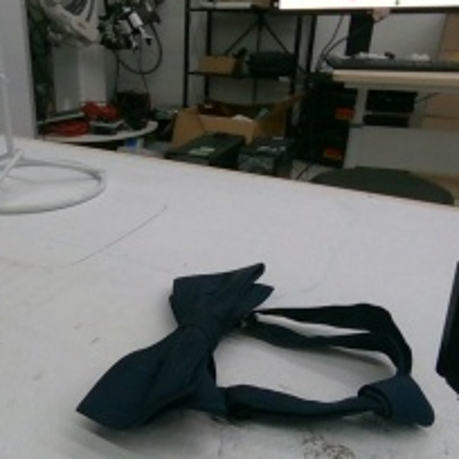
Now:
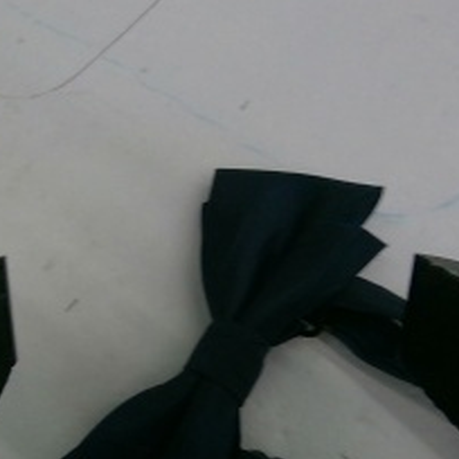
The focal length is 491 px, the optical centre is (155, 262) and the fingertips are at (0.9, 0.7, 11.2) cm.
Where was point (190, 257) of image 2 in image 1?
[165, 315]
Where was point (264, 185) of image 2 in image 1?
[201, 279]
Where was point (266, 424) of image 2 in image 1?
[230, 376]
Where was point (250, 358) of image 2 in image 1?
[210, 325]
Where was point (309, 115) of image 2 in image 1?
[221, 265]
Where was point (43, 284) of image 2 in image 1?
[75, 334]
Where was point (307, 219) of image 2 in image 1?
[226, 281]
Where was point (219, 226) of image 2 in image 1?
[180, 294]
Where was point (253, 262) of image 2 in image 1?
[202, 300]
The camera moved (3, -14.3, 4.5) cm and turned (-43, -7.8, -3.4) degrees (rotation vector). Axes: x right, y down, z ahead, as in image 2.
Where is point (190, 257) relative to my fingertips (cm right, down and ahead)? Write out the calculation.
Same point in image 1: (165, 315)
Lens distortion: small
Without the rotation = (165, 315) rotated by (43, 7.8, 3.4) degrees = (256, -105)
Disparity in y = -105 - 257 = -362 px
Pixels from centre = -105 - 262 = -367 px
Depth = (focal length * move down - pixels from centre * move ahead) / disparity = (491 * (-14.3) - (-367) * 4.5) / (-362) = (-7021.3 - (-1651.5)) / (-362) = -5369.8 / (-362) = 14.8 cm
Right of the camera = (x - centre x) * depth / focal length = (190 - 155) * 14.8 / 491 = 1.1 cm
Down from the camera = (y - centre y) * depth / focal length = (257 - 262) * 14.8 / 491 = -0.2 cm
From the fingertips = (right, down, depth) - fingertips = (1.1, -0.2, 14.8) - (0.9, 0.7, 11.2) = (0.2, -0.9, 3.6) cm
Is that point where the fingertips would close? no
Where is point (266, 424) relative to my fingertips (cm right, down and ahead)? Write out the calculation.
Same point in image 1: (230, 376)
Lens distortion: small
Without the rotation = (230, 376) rotated by (43, 7.8, 3.4) degrees = (322, -16)
Disparity in y = -16 - 424 = -440 px
Pixels from centre = -16 - 262 = -278 px
Depth = (focal length * move down - pixels from centre * move ahead) / disparity = (491 * (-14.3) - (-278) * 4.5) / (-440) = (-7021.3 - (-1251)) / (-440) = -5770.3 / (-440) = 13.1 cm
Right of the camera = (x - centre x) * depth / focal length = (266 - 155) * 13.1 / 491 = 3.0 cm
Down from the camera = (y - centre y) * depth / focal length = (424 - 262) * 13.1 / 491 = 4.3 cm
From the fingertips = (right, down, depth) - fingertips = (3.0, 4.3, 13.1) - (0.9, 0.7, 11.2) = (2.1, 3.6, 1.9) cm
Is that point where the fingertips would close? no
